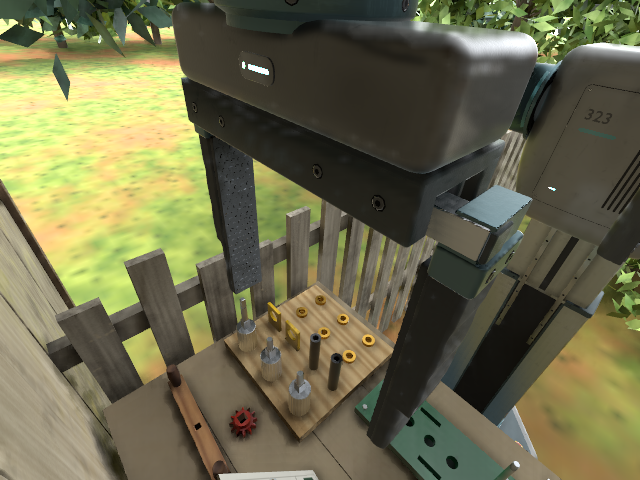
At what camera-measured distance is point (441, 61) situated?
0.061 metres

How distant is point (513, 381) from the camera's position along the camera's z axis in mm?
1042

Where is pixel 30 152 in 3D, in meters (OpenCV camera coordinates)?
(-3.196, -0.966, 3.552)

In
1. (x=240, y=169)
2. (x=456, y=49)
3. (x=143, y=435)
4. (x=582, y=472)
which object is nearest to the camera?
(x=456, y=49)

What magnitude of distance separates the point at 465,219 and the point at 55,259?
2825 mm

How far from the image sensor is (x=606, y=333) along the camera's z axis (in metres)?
1.952

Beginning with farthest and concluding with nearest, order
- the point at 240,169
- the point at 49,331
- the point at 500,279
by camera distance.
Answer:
1. the point at 500,279
2. the point at 49,331
3. the point at 240,169

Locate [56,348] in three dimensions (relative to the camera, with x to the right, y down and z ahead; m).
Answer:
(-0.504, 0.208, 0.616)

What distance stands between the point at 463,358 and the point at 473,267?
1254 millimetres

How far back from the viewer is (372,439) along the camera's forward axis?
164mm

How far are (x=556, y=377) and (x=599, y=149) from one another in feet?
5.466

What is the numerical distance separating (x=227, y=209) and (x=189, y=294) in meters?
0.639

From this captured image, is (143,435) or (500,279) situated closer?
(143,435)

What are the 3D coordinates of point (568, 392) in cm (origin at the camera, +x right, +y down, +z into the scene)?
(126.1, 77.4, 163.3)

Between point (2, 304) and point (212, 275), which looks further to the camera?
point (212, 275)

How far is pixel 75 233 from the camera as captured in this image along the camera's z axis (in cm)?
244.9

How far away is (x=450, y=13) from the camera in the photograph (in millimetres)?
3227

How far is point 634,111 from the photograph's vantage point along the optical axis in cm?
47.5

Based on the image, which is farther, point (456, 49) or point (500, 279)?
point (500, 279)

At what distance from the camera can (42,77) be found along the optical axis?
6.319 m

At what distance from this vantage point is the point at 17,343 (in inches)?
18.49

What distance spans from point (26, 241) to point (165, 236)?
57.35 inches

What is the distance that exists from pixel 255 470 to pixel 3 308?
0.503 metres
